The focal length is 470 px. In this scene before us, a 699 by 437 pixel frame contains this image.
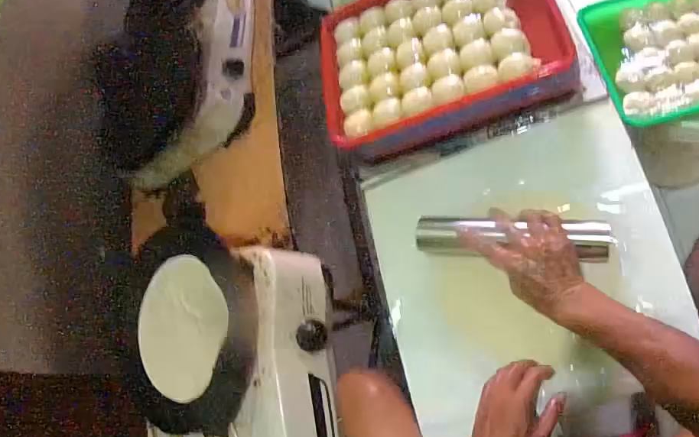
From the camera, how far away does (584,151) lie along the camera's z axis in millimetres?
591

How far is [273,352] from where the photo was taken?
65.0cm

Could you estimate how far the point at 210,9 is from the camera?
99.7 cm

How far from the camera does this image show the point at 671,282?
47.0cm

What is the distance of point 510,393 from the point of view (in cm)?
47.8

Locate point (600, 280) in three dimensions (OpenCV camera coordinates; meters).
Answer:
(0.311, 0.077, 0.525)

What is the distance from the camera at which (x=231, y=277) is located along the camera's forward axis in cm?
70.3

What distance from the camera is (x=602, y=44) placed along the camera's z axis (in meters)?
0.692

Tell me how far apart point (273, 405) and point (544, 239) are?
1.431 feet

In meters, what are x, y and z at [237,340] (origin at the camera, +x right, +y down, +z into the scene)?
(-0.172, 0.173, 0.667)

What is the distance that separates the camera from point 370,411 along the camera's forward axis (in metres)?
0.605

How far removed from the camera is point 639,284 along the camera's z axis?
491mm

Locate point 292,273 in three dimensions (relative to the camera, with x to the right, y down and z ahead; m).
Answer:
(-0.087, 0.079, 0.699)
